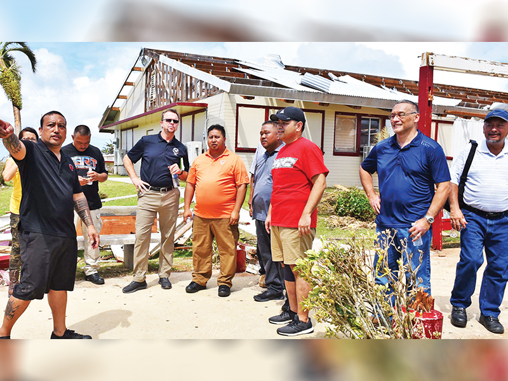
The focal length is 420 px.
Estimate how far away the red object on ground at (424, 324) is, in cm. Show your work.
Edge pixels: (413, 324), (442, 324)
Physical size ≈ 20.0 cm
Apparent size = 442 − 413 = 29 px
Depth = focal length × physical size ÷ apparent size = 420 × 20.0 ÷ 29 = 289.7 cm
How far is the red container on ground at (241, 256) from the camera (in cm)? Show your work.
Edge pixels: (241, 243), (240, 272)
Physical size ≈ 39.2 cm
Apparent size = √((241 − 240)² + (272 − 243)²) = 29 px
Depth = focal length × physical size ÷ apparent size = 420 × 39.2 ÷ 29 = 567.7 cm
